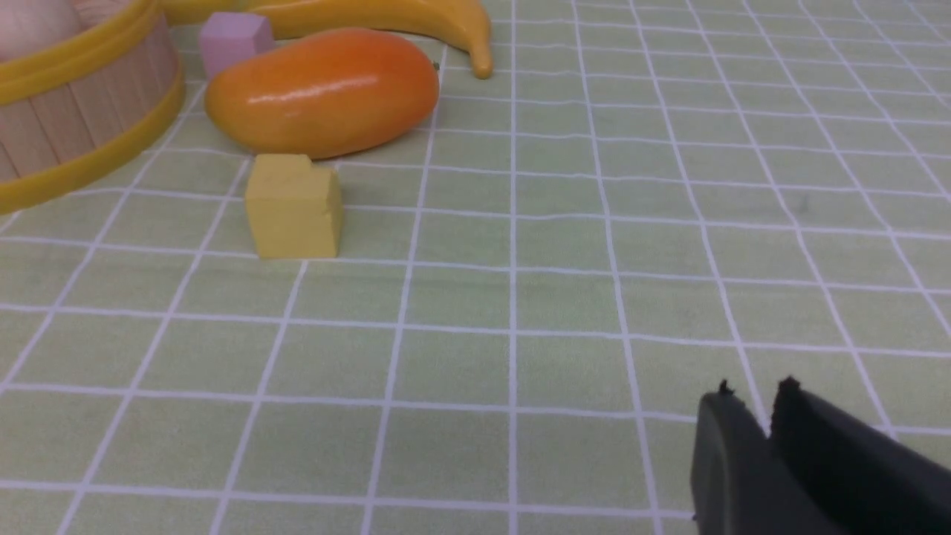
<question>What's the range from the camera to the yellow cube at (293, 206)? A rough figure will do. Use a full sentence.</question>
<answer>The distance from the camera to the yellow cube at (293, 206) is 30 cm.</answer>
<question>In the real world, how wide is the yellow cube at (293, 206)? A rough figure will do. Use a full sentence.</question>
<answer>The breadth of the yellow cube at (293, 206) is about 4 cm.</answer>
